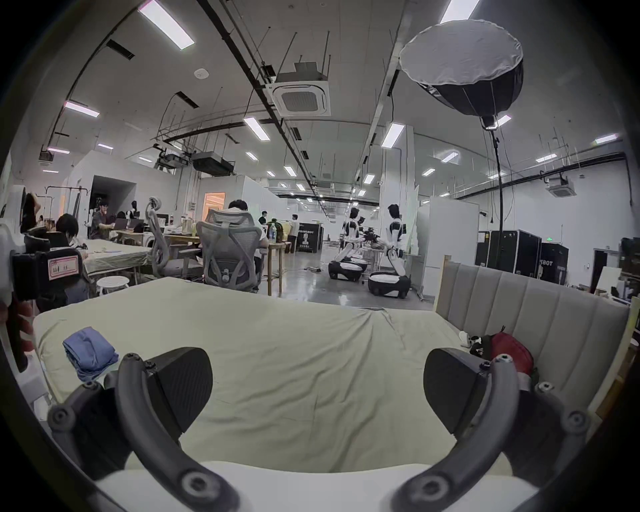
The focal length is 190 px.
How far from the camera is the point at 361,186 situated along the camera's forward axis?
7.250 meters

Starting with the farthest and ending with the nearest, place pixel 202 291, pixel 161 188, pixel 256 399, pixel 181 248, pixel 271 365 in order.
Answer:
pixel 161 188, pixel 181 248, pixel 202 291, pixel 271 365, pixel 256 399

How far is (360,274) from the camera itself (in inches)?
151.58

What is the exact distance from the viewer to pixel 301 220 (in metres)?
7.799

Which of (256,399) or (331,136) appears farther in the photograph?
(331,136)

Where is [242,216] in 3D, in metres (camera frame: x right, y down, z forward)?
(-0.562, -0.292, 1.290)

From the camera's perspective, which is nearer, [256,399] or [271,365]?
[256,399]

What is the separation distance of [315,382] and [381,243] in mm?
2715

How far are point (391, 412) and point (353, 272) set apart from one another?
3.497 metres

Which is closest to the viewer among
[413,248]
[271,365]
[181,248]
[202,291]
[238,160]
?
[271,365]

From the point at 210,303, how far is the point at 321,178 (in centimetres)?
818.2

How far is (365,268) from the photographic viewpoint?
415.1 cm

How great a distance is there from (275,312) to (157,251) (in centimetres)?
154.4

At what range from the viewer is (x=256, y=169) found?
7753mm

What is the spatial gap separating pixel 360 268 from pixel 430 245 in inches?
59.47

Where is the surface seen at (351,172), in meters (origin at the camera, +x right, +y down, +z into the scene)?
(1.386, -3.674, 7.776)

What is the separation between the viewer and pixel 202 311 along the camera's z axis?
789 mm

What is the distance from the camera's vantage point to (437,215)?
2.747 metres

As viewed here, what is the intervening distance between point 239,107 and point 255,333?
6705 millimetres

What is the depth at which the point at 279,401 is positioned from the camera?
37.3 centimetres

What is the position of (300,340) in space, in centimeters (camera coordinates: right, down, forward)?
(-7.4, 32.7, 68.8)

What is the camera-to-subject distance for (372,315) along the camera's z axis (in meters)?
0.994

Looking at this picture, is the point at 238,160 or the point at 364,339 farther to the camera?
the point at 238,160
